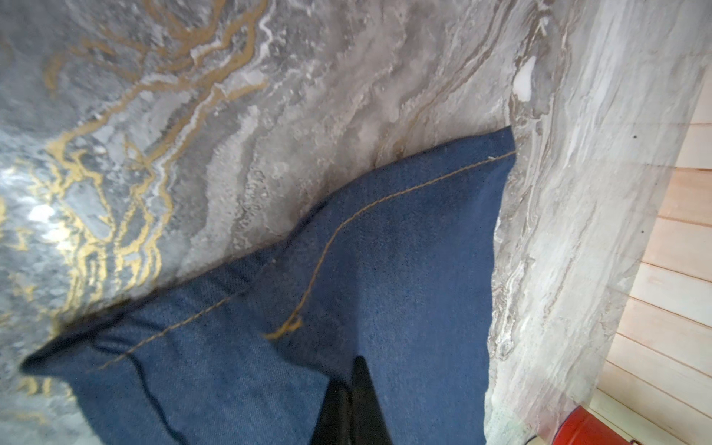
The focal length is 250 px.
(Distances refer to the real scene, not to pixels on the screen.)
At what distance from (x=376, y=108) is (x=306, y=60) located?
0.033 meters

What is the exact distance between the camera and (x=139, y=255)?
0.276ft

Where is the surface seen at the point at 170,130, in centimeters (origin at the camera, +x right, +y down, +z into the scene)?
(-5.6, -2.9, 7.8)

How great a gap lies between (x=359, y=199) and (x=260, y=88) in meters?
0.055

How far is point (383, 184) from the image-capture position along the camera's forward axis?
116mm

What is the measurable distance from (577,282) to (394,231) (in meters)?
0.268

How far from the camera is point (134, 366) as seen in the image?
0.089 metres

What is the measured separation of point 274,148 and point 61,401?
0.111 metres

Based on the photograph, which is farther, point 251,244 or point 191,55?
point 251,244

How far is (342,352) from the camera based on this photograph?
0.408 feet

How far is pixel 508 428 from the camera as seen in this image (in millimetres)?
306

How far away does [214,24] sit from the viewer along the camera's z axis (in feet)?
0.248

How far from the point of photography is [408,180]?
121 mm

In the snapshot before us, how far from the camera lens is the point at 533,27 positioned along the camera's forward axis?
0.132 metres

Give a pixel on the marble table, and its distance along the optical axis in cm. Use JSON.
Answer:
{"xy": [269, 115], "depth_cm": 8.9}

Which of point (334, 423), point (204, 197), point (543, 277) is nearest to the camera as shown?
point (334, 423)

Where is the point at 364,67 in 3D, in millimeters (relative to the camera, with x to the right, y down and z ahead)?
(6, -60, 99)

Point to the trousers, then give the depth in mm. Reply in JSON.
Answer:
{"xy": [385, 269], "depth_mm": 130}

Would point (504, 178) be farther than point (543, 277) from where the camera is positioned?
No
